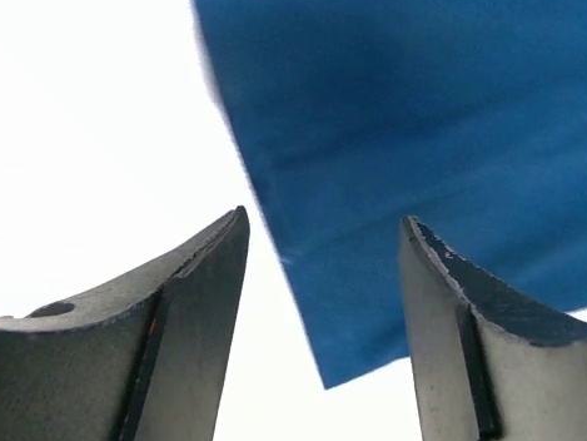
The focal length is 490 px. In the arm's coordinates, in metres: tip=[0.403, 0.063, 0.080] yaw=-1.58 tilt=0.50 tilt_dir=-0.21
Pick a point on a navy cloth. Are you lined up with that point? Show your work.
Navy cloth: at (521, 80)
Where the gripper would land: (314, 152)
Error right in the picture ≈ 0.086 m
Error up in the picture ≈ 0.030 m
Picture right, in the arm's axes = (cos(yaw), sin(yaw)) = (cos(-1.58), sin(-1.58)) = (-0.009, -1.000)
Picture up, in the arm's axes = (-sin(yaw), cos(yaw)) = (1.000, -0.009)
Move = error right × picture right + error up × picture up = 0.086 × (-0.009, -1.000) + 0.030 × (1.000, -0.009) = (0.029, -0.086) m
Goal = tip + move = (0.403, 0.063) + (0.029, -0.086) = (0.432, -0.023) m
Distance to move = √(0.029² + (-0.086)²) = 0.091 m
Lined up (within 0.02 m)? 0.091 ≥ 0.02, so no
